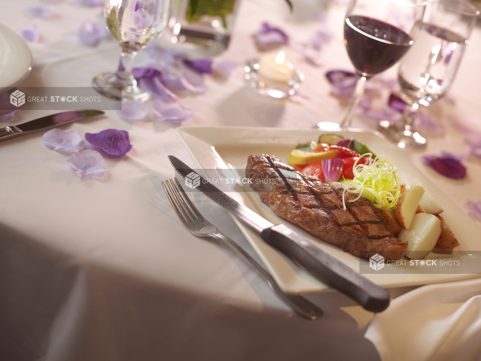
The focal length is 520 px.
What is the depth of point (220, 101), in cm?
63.4
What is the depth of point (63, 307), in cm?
37.5
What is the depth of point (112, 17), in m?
0.52
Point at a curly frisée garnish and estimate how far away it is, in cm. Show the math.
Pixel: (375, 183)
Opposite edges: (353, 172), (399, 194)
Apparent size = sqrt((399 - 353)^2 + (194 - 172)^2) = 51 px
Actual size: about 4.6 cm
Depth = focal length * actual size / apparent size = 520 * 4.6 / 51 = 46.9 cm
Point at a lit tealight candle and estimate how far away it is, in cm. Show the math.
Pixel: (275, 67)
Opposite edges: (259, 64), (293, 70)
Apparent size = sqrt((293 - 259)^2 + (70 - 64)^2) = 35 px
Actual size: about 4.6 cm
Depth = focal length * actual size / apparent size = 520 * 4.6 / 35 = 68.3 cm
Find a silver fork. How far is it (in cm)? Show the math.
Pixel: (214, 232)
Opposite edges: (162, 185), (316, 317)
Apparent size = sqrt((316 - 162)^2 + (317 - 185)^2) = 203 px
Actual size: about 16.0 cm
Depth = focal length * actual size / apparent size = 520 * 16.0 / 203 = 41.0 cm
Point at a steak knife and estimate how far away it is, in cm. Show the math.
Pixel: (295, 247)
Opposite edges: (170, 161), (386, 307)
Apparent size = sqrt((386 - 170)^2 + (307 - 161)^2) = 261 px
Actual size: about 19.0 cm
Depth = focal length * actual size / apparent size = 520 * 19.0 / 261 = 37.9 cm
